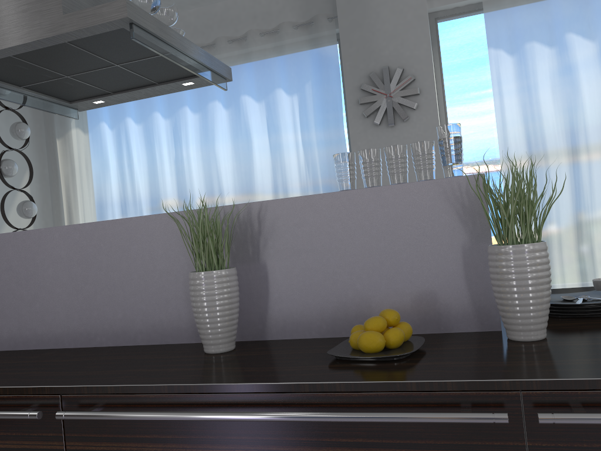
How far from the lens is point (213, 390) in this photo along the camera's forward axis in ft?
3.96

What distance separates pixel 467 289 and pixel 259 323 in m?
0.65

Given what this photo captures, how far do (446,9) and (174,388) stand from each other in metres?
4.25

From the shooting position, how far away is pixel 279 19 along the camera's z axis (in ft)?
15.9

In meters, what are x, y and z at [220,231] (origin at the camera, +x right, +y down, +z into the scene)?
(-0.25, 0.02, 1.59)

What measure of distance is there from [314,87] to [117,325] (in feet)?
11.0

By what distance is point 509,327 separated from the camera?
1.33 m

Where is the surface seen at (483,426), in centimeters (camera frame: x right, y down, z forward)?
(36, 40, 103)

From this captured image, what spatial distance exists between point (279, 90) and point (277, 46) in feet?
1.30

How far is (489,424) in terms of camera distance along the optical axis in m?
1.03

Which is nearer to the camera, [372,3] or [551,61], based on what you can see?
[551,61]

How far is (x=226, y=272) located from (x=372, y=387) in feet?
2.00

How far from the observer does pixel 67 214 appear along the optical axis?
543 cm

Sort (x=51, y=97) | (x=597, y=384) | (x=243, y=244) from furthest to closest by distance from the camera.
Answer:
(x=51, y=97) > (x=243, y=244) > (x=597, y=384)

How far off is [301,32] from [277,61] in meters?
0.33

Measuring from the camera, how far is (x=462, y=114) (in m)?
4.50

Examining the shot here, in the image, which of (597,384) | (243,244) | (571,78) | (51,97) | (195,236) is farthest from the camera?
(571,78)

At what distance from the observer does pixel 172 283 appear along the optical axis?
177 centimetres

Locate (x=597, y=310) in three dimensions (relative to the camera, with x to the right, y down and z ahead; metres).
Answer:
(0.85, 0.25, 1.50)

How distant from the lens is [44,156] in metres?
5.61

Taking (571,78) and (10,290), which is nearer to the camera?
(10,290)

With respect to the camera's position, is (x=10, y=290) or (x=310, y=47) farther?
(x=310, y=47)

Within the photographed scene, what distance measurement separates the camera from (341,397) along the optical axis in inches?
44.1
